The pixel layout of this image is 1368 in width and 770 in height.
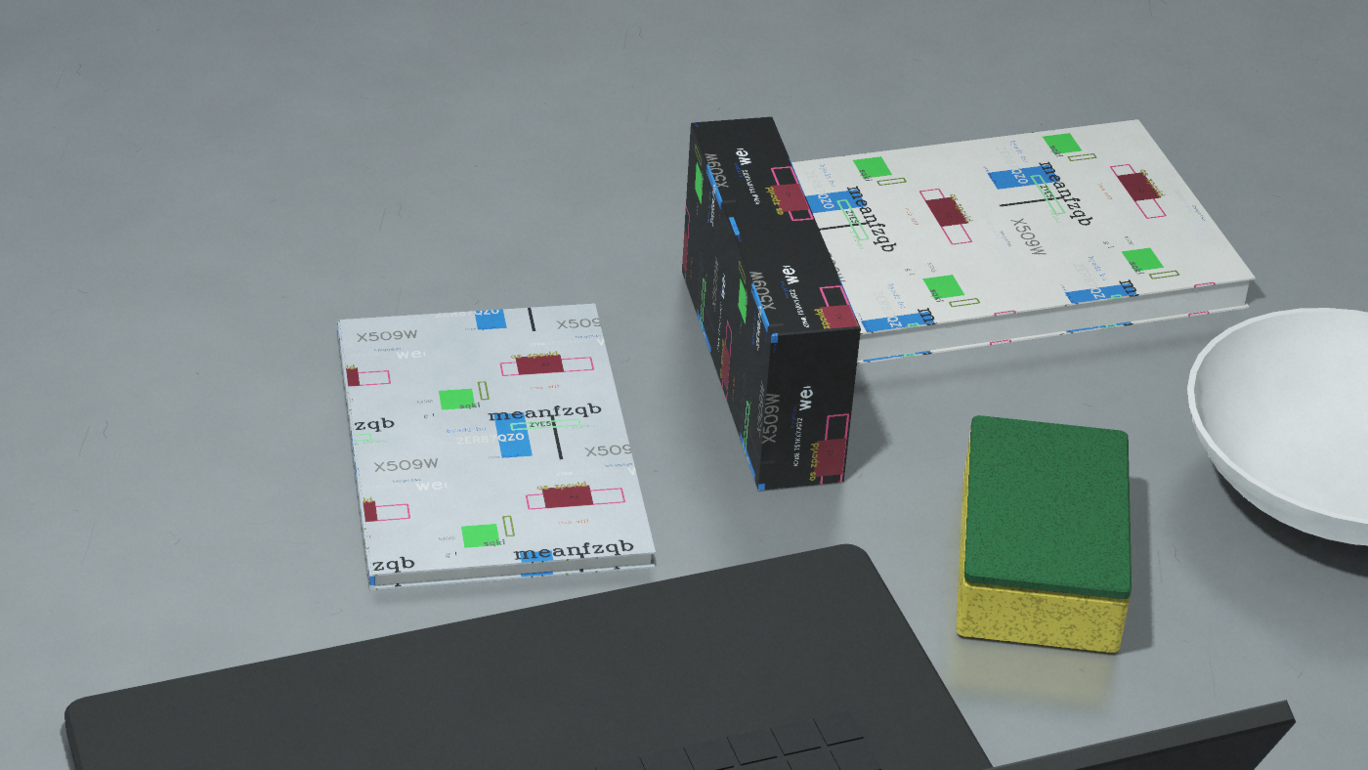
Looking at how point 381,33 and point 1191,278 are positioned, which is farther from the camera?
point 381,33

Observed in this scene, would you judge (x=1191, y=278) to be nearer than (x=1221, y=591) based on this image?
No

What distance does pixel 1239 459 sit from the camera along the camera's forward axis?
52.39 inches

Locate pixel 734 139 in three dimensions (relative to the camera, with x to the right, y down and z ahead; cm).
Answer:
(2.4, -11.9, 137.3)

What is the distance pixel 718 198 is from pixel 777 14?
33.3cm

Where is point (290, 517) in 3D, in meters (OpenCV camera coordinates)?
(-0.177, 0.059, 1.280)

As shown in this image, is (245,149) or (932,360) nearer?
(932,360)

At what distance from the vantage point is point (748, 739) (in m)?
1.167

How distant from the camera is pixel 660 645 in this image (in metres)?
1.209

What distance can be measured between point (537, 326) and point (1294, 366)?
1.199ft

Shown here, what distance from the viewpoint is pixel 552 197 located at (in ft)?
4.874

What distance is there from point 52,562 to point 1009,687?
0.421 metres

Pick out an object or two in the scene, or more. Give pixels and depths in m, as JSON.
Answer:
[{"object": "book", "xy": [490, 448], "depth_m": 1.310}]

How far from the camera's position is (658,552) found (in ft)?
4.177

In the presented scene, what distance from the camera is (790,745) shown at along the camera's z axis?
116.6 cm

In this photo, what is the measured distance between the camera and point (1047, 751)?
3.897 ft

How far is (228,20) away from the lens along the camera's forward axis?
160.7cm

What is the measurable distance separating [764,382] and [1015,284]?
0.639 feet
